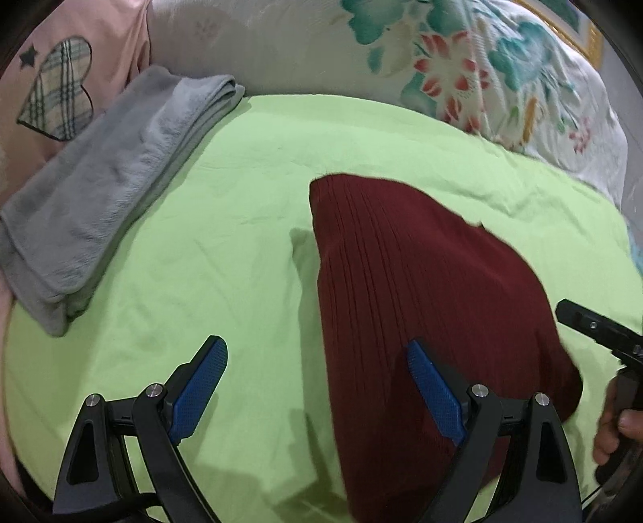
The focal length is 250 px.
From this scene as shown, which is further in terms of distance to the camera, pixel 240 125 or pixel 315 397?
pixel 240 125

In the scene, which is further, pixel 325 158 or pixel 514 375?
pixel 325 158

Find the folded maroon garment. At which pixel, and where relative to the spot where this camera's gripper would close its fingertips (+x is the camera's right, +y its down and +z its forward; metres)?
(422, 302), offset (0.063, -0.016, 0.007)

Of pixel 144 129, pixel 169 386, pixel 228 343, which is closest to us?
pixel 169 386

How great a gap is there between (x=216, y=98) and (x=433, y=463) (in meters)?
0.490

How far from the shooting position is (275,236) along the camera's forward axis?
0.242 metres

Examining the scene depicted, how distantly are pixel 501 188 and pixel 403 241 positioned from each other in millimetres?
323

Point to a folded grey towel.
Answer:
[100,181]

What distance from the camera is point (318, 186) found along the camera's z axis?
0.685 ft

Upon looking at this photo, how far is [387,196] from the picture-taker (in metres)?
0.197

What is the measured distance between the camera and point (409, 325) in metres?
0.129

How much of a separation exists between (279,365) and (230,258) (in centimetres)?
11.1

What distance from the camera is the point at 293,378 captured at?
0.172 metres

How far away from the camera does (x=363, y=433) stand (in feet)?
0.351

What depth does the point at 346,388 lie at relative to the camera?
0.406 ft

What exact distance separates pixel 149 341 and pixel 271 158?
25.9cm

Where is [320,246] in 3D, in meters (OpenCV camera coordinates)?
(0.003, -0.018, 0.187)

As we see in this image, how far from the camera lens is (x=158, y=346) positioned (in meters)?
0.174

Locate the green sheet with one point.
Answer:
(200, 250)

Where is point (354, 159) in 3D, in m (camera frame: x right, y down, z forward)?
(0.051, -0.148, 0.307)
